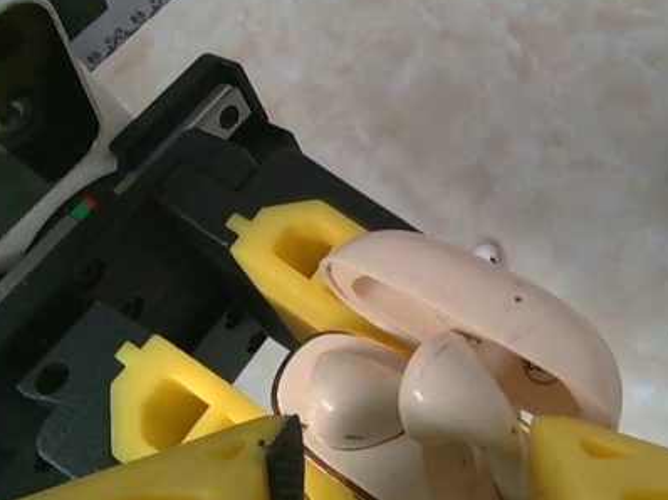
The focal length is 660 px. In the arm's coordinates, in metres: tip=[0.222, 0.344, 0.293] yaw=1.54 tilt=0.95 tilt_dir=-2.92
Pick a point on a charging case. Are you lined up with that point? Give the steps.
Charging case: pixel (418, 287)
Where the gripper would land if it went straight down: (431, 452)
Error right in the image ≈ 0.000 m
Error up in the image ≈ 0.024 m
Image right, in the arm's axes = (cos(yaw), sin(yaw)) = (cos(1.54), sin(1.54)) = (0.031, 1.000)
Image up, in the arm's axes = (-sin(yaw), cos(yaw)) = (-1.000, 0.031)
Move = error right × image right + error up × image up = 0.000 × (0.031, 1.000) + 0.024 × (-1.000, 0.031) = (-0.024, 0.001) m
Goal = tip + move = (0.222, 0.344) + (-0.024, 0.001) = (0.198, 0.345) m
Distance to move = √((-0.024)² + 0.001²) = 0.024 m
Lined up (within 0.02 m)? 0.024 ≥ 0.02, so no
